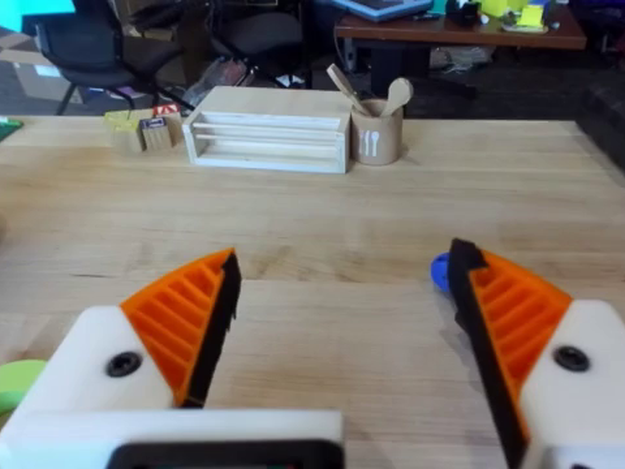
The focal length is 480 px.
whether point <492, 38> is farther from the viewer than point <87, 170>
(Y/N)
Y
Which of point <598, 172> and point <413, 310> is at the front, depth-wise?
point <413, 310>
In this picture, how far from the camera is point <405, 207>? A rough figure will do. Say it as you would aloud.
forty-nine centimetres
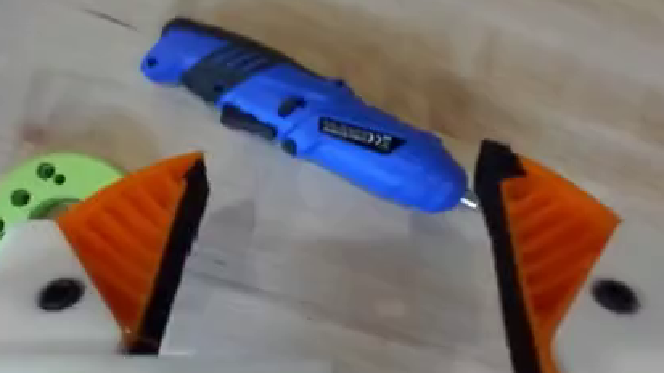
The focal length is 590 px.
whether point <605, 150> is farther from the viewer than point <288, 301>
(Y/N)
Y
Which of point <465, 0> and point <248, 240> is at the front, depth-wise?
point <248, 240>
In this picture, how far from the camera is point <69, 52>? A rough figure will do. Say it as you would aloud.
thirty-seven centimetres
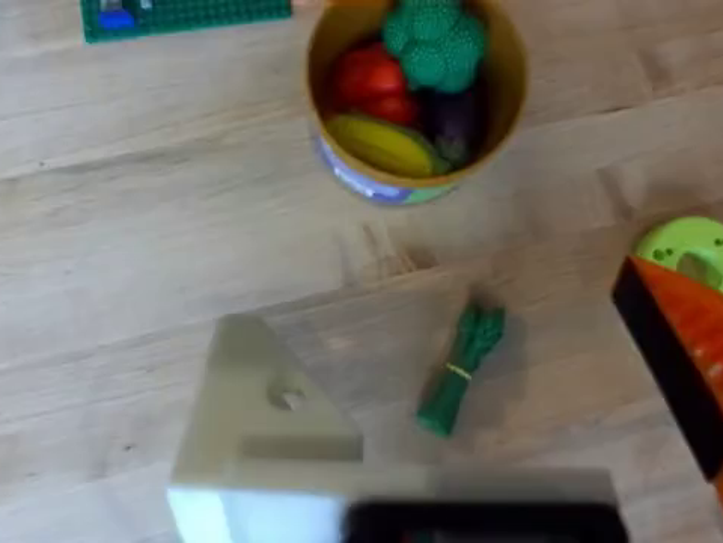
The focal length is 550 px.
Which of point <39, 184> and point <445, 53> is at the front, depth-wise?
point <445, 53>
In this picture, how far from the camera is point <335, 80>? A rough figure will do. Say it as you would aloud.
forty-one centimetres
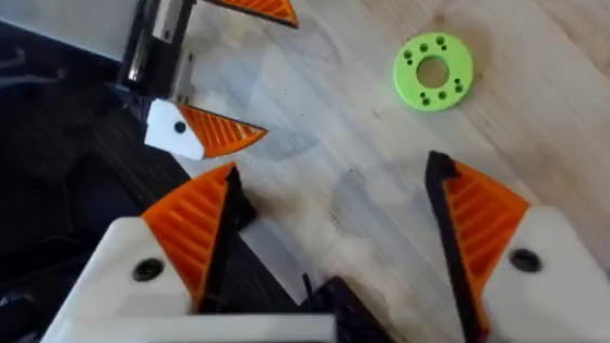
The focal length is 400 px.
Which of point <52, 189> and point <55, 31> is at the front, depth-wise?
point <55, 31>
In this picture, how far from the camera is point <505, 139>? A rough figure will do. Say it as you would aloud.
forty-six centimetres
